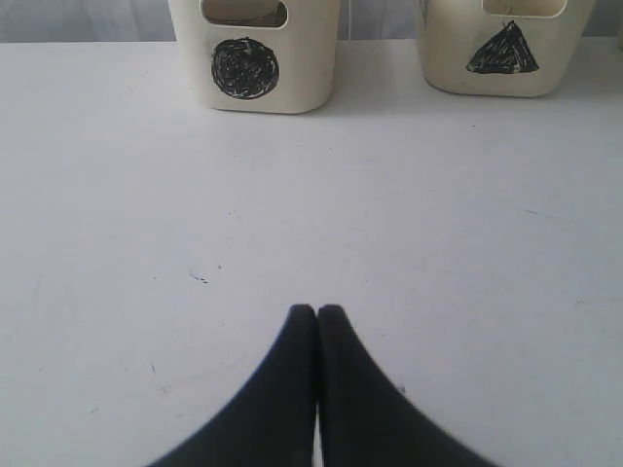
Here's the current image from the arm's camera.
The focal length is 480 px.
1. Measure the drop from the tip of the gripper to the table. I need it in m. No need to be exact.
0.15 metres
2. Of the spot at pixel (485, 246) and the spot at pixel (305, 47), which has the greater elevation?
The spot at pixel (305, 47)
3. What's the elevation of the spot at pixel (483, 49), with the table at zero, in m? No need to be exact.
0.06 metres
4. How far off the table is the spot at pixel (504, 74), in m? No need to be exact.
0.04 metres
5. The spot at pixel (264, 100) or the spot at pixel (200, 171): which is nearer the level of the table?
The spot at pixel (200, 171)
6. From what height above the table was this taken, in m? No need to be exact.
0.25 metres
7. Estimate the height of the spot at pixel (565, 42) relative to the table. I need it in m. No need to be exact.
0.07 metres
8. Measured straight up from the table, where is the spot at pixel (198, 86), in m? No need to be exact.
0.03 metres
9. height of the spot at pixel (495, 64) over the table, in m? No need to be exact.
0.05 metres
